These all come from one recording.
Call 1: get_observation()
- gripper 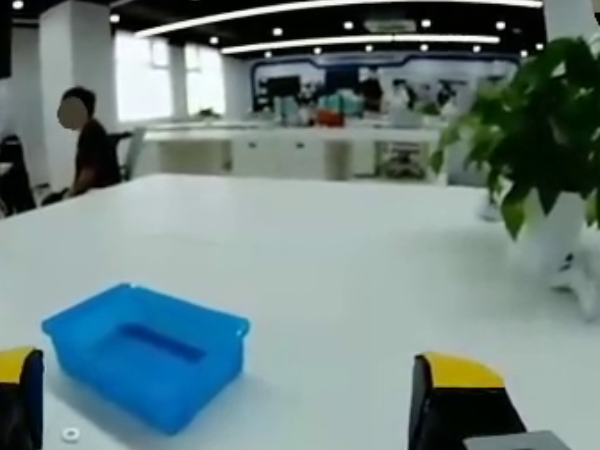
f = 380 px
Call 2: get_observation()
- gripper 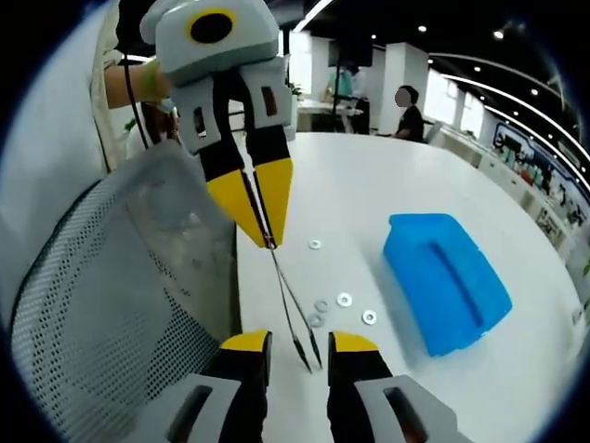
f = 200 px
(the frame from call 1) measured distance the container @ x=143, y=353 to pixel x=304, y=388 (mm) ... 164
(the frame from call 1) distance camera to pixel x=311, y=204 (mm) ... 924
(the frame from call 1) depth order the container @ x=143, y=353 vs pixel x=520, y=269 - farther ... pixel x=520, y=269
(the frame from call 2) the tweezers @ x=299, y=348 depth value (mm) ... 146
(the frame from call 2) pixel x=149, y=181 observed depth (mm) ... 167
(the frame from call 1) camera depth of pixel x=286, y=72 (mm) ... 5358
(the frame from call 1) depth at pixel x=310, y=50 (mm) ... 5160
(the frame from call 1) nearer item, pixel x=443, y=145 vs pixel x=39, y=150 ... pixel x=443, y=145
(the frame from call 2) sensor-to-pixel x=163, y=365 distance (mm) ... 114
